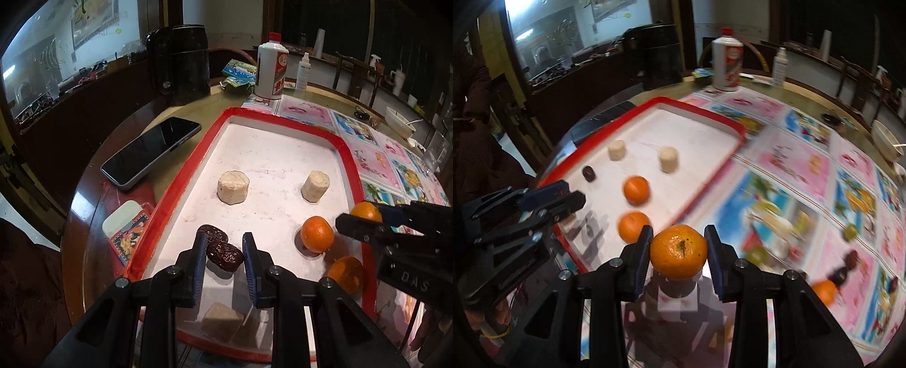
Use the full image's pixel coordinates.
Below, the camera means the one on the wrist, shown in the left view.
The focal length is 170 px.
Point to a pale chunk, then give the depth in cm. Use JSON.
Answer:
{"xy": [222, 321], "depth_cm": 10.7}

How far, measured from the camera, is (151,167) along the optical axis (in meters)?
0.21

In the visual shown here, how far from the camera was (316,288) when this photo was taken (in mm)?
65

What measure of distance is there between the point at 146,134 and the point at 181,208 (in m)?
0.16

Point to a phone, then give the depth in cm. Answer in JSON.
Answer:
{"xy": [150, 153], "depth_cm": 22.5}

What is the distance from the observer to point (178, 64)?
35.1cm

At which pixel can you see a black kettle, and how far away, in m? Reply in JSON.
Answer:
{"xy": [181, 65], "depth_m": 0.356}

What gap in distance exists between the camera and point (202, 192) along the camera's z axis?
0.19 meters

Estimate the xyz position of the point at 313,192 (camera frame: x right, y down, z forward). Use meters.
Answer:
(0.095, 0.001, 0.169)

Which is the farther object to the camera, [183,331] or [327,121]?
[327,121]

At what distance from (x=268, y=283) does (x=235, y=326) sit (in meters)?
0.07

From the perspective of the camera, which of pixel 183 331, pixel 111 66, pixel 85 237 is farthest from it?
pixel 111 66

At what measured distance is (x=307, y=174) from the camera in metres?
0.21

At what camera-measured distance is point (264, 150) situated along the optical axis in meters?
0.24

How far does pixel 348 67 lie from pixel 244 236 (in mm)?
1593

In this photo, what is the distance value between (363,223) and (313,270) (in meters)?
0.06

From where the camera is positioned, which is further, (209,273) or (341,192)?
(341,192)

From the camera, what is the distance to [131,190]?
201 mm

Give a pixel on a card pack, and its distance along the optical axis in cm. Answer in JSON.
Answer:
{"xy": [130, 240], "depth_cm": 15.7}

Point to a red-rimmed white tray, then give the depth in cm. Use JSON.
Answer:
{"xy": [181, 195], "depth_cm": 17.0}

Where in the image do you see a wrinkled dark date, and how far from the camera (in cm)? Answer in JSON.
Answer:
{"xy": [225, 256], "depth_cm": 11.5}

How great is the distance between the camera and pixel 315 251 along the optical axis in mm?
130

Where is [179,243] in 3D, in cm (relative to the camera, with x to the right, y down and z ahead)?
(-4.1, 4.7, 14.9)
